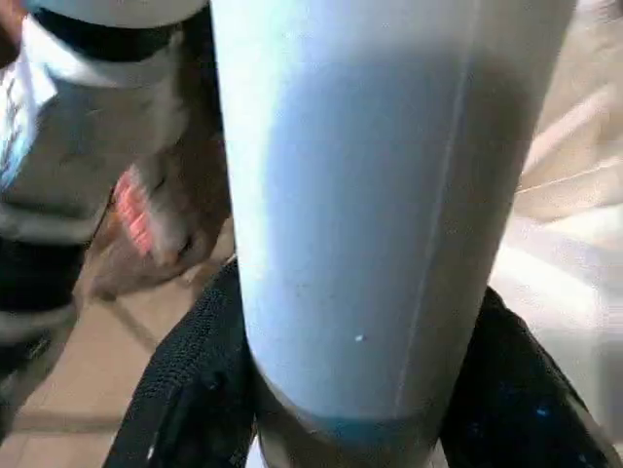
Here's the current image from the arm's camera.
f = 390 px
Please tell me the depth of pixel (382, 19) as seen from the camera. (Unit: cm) Around 4.0 centimetres.
